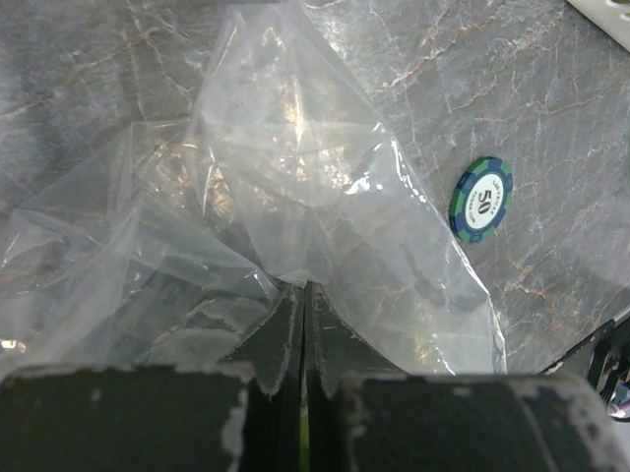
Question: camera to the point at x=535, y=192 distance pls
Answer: I'd estimate 22.1 centimeters.

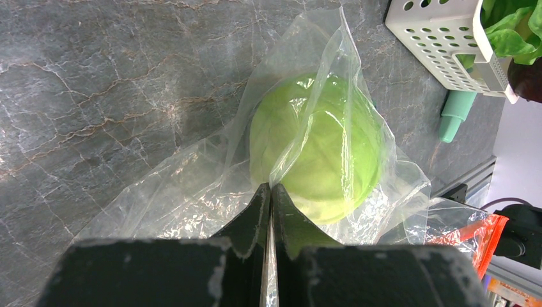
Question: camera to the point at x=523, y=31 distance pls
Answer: I'd estimate 22.2 centimeters.

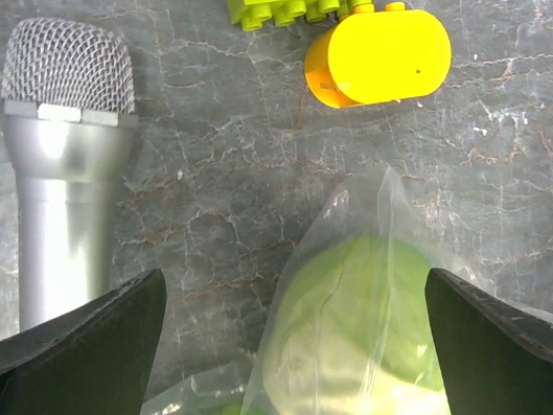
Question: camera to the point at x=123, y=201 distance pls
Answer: I'd estimate 21.0 centimeters.

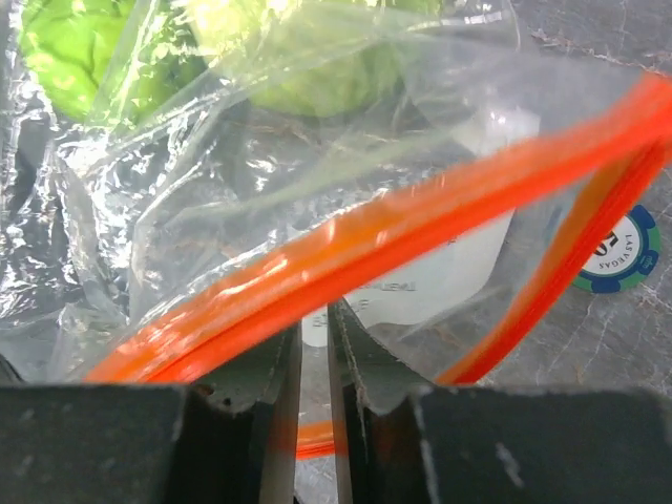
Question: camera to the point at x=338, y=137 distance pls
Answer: I'd estimate 20.4 centimeters.

